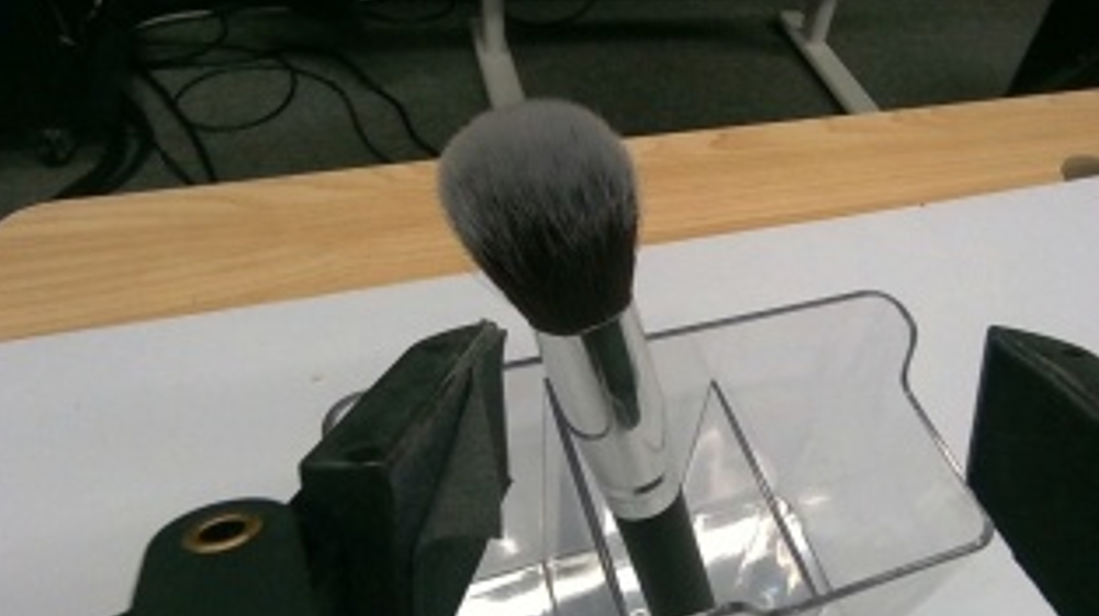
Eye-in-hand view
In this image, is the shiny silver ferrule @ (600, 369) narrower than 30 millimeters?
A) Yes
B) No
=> A
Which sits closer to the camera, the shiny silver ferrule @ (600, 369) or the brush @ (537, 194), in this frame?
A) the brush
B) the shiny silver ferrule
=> A
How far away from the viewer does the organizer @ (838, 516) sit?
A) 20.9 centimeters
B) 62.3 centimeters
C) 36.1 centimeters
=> A
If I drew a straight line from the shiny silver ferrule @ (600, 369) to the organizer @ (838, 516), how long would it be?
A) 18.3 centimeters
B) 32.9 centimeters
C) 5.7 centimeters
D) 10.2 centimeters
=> D
